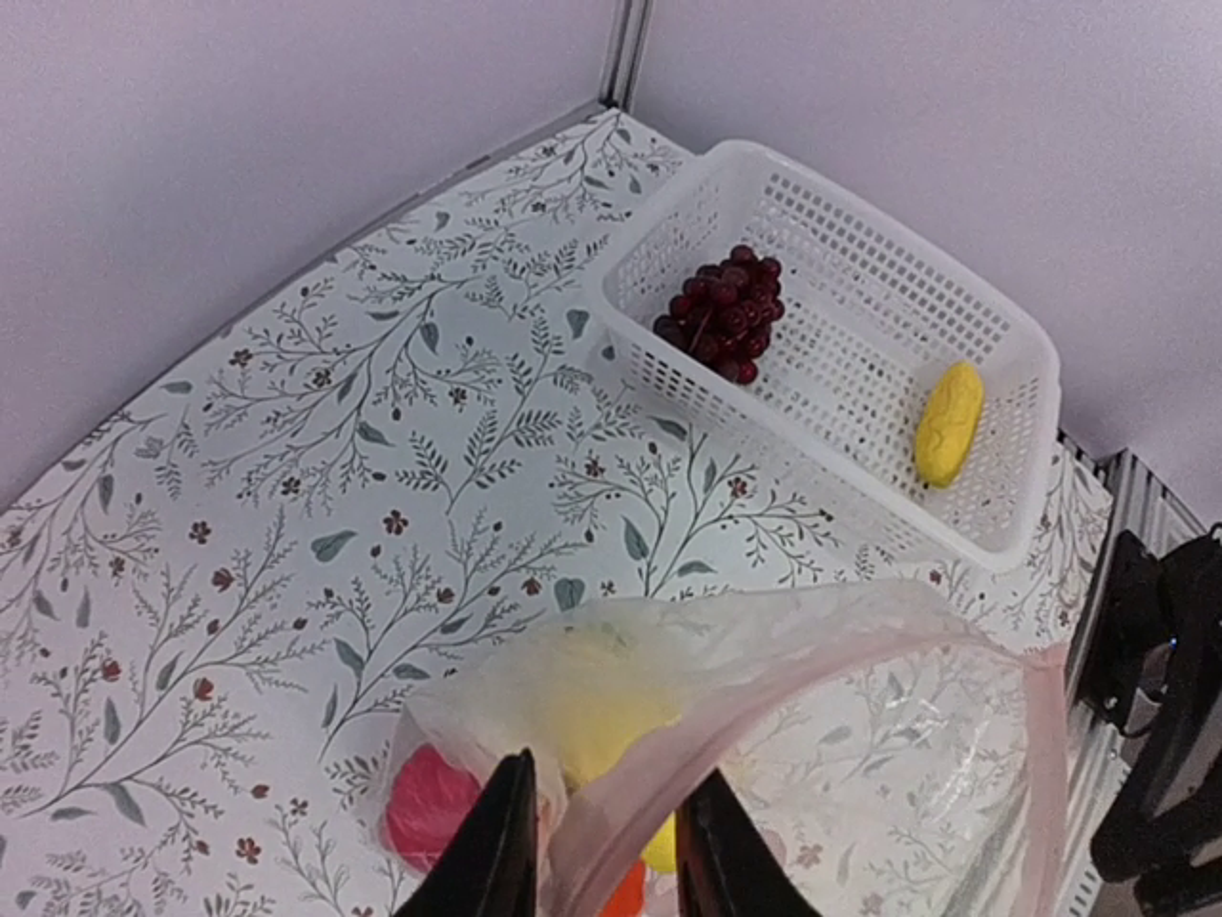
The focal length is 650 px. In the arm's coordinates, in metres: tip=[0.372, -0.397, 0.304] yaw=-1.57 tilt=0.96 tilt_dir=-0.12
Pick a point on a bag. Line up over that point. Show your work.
Bag: pixel (884, 744)
Spot straight below the gripper: (520, 780)
Gap right in the picture: about 0.245 m
Gap up in the picture: about 0.014 m
Picture right, in the arm's axes = (cos(yaw), sin(yaw)) = (cos(-1.57), sin(-1.57)) = (0.001, -1.000)
Picture up, in the arm's axes = (-sin(yaw), cos(yaw)) = (1.000, 0.001)
Move = gap right * picture right + gap up * picture up = 0.245 * (0.001, -1.000) + 0.014 * (1.000, 0.001) = (0.014, -0.245) m
New position = tip + move = (0.372, -0.397) + (0.014, -0.245) = (0.386, -0.642) m
Distance to move = sqrt(0.014^2 + (-0.245)^2) = 0.245 m
Lined up to begin with (within 0.02 m)? 0.245 >= 0.02, so no
